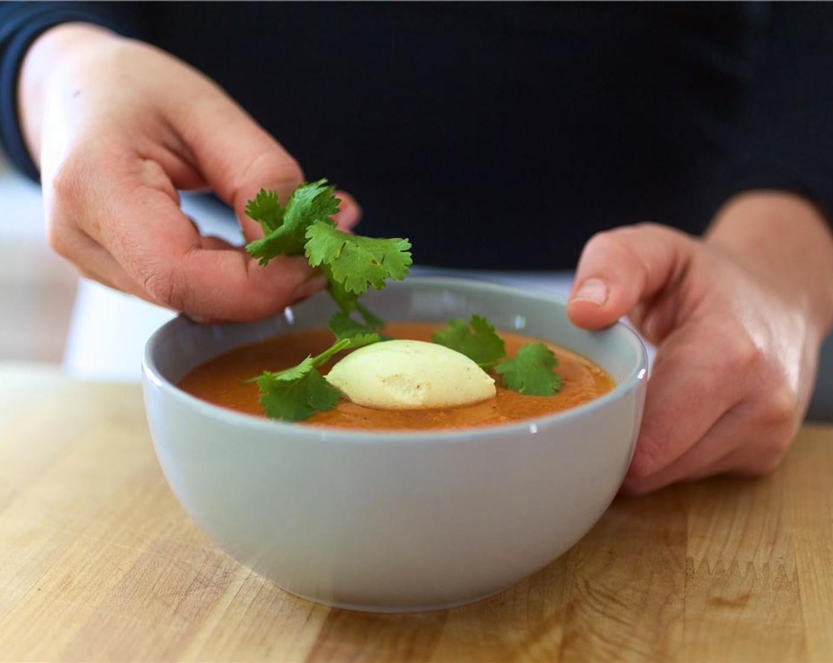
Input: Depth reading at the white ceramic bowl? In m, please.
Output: Around 0.443 m
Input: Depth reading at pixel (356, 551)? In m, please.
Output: Around 0.458 m
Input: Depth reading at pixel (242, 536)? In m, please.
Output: Around 0.471 m
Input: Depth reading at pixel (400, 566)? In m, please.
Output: Around 0.461 m
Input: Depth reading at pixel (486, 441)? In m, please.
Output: Around 0.444 m
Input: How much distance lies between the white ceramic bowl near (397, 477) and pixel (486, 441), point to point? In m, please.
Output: Around 0.028 m
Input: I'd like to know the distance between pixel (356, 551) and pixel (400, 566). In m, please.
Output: Around 0.015 m
